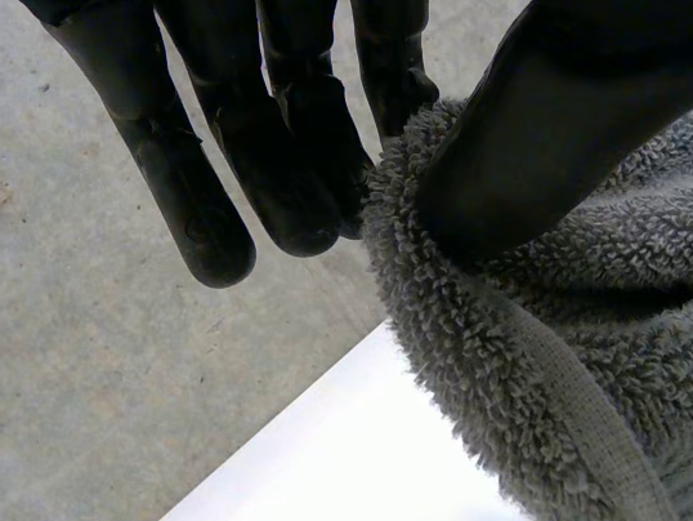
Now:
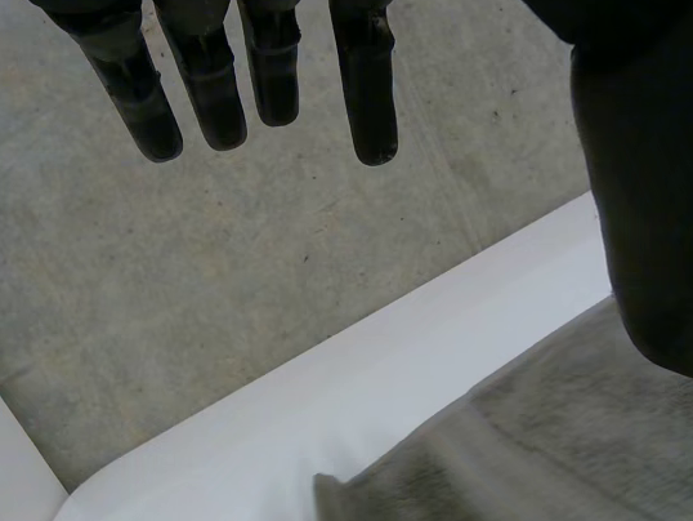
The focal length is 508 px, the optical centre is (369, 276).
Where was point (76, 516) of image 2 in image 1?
out of view
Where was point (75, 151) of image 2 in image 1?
out of view
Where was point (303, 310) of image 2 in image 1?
[208, 428]
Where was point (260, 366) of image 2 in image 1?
[176, 493]
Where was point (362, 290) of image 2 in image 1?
[262, 396]
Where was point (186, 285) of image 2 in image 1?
[85, 433]
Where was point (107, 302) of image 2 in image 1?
[4, 470]
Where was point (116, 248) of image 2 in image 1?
[6, 414]
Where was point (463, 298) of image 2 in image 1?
[348, 394]
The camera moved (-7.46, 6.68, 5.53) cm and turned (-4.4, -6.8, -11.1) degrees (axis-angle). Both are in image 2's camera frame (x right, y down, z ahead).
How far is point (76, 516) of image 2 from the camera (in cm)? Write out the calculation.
Same point in image 1: out of view, so can't triangulate
Estimated depth ≈ 47.8 cm
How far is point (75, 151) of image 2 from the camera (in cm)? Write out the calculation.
Same point in image 1: out of view, so can't triangulate
Estimated depth ≈ 53.9 cm
